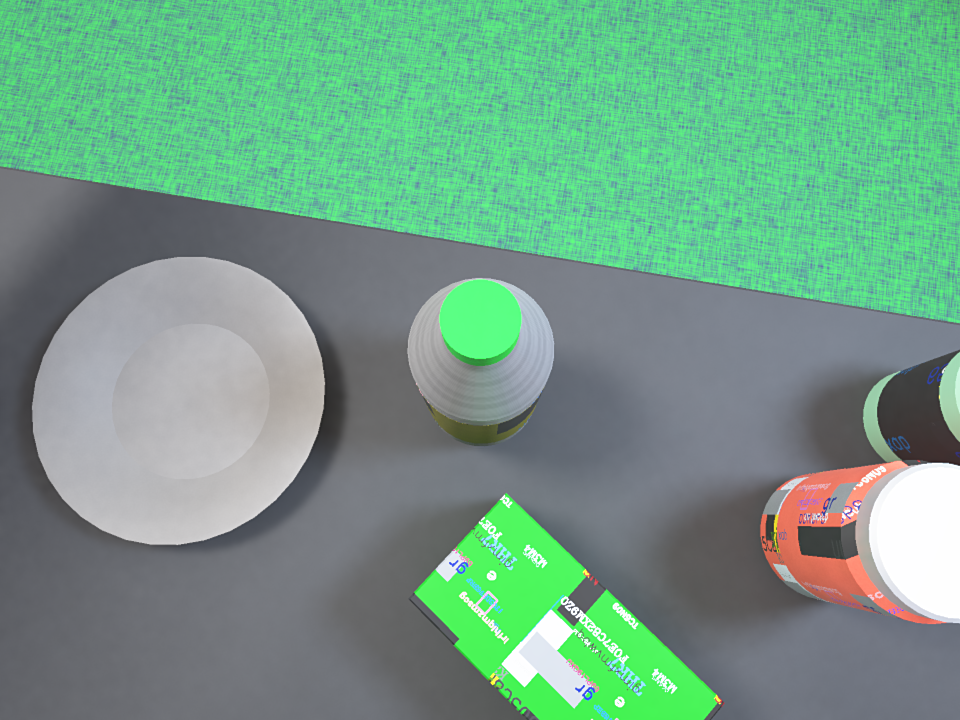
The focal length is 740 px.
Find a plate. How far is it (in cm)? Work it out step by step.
Location: (178, 400)
Edges: (71, 507), (285, 294)
Size in pixels = √((285 - 71)² + (507 - 294)²) = 302 px
Actual size ≈ 15.7 cm
Distance = focal length × actual size / size in pixels = 740 × 15.7 / 302 = 38.5 cm
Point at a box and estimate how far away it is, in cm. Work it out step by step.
Location: (553, 630)
Edges: (513, 705), (615, 598)
Size in pixels = √((615 - 513)² + (705 - 598)²) = 148 px
Actual size ≈ 6.3 cm
Distance = focal length × actual size / size in pixels = 740 × 6.3 / 148 = 31.5 cm
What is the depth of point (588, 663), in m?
0.32
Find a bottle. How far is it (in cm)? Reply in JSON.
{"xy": [481, 359], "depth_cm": 26.7}
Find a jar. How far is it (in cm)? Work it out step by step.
Location: (871, 538)
Edges: (860, 466), (860, 608)
Size in pixels = 608 - 466 = 142 px
Actual size ≈ 6.0 cm
Distance = focal length × actual size / size in pixels = 740 × 6.0 / 142 = 31.3 cm
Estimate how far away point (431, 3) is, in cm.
133.7
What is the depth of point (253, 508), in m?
0.39
